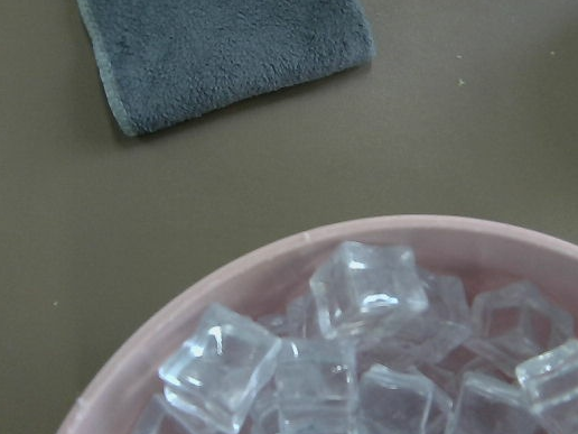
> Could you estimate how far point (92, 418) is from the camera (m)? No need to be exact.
0.13
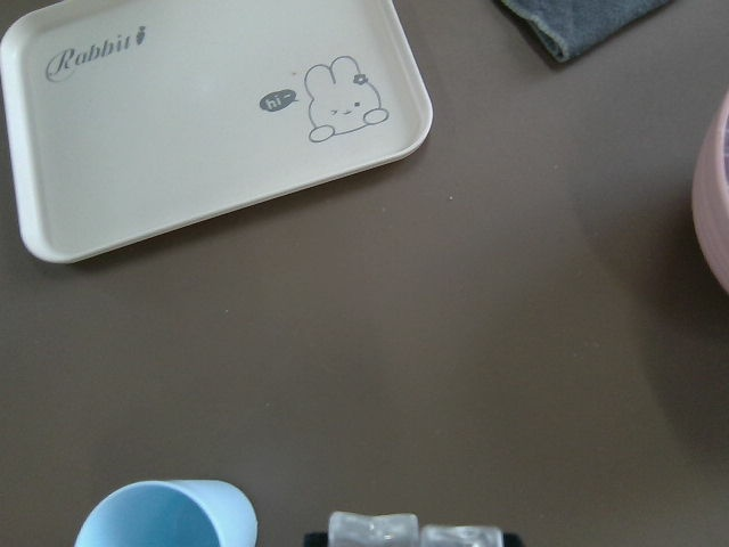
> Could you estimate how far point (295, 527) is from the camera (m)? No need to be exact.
0.32
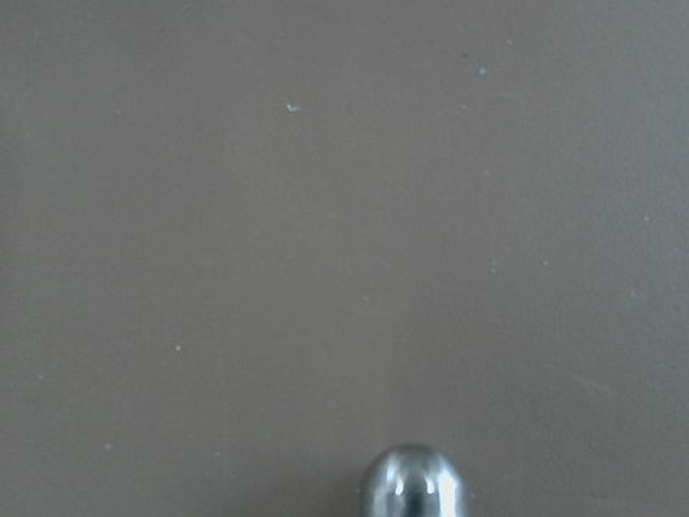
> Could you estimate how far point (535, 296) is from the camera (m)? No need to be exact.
0.18
